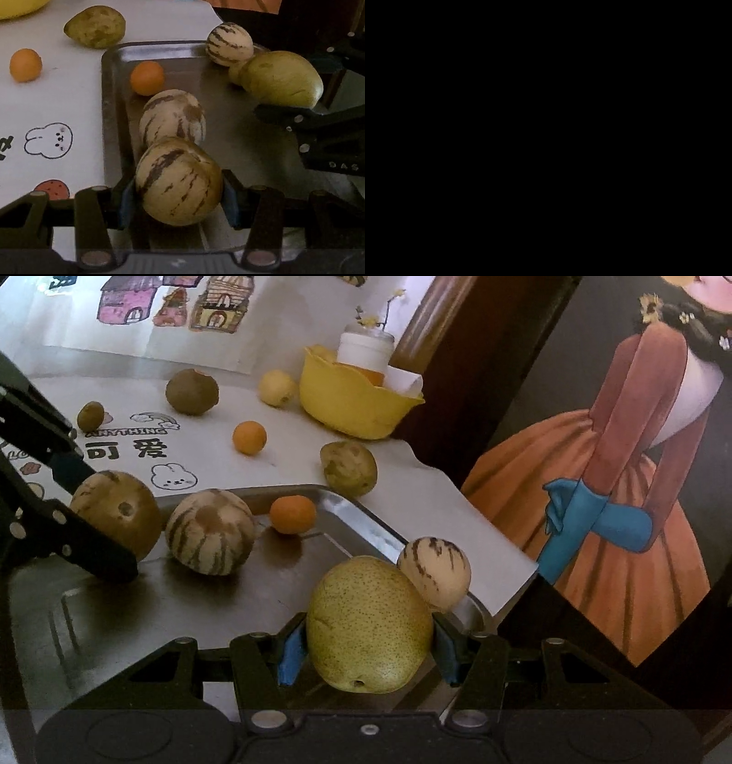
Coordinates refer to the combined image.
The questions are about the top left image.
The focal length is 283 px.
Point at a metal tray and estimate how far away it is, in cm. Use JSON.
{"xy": [116, 111], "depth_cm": 22.7}
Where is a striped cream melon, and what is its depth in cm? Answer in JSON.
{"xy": [178, 181], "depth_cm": 12.8}
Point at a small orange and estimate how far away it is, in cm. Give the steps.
Pixel: (147, 77)
Opposite edges: (129, 84), (164, 73)
Apparent size = sqrt((164 - 129)^2 + (84 - 73)^2) = 37 px
Actual size ≈ 3.3 cm
Depth = focal length * actual size / apparent size = 283 * 3.3 / 37 = 25.2 cm
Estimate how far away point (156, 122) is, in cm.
18.5
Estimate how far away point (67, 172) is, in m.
0.183
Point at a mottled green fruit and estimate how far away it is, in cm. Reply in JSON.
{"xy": [95, 26], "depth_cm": 30.1}
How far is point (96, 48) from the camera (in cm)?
32.3
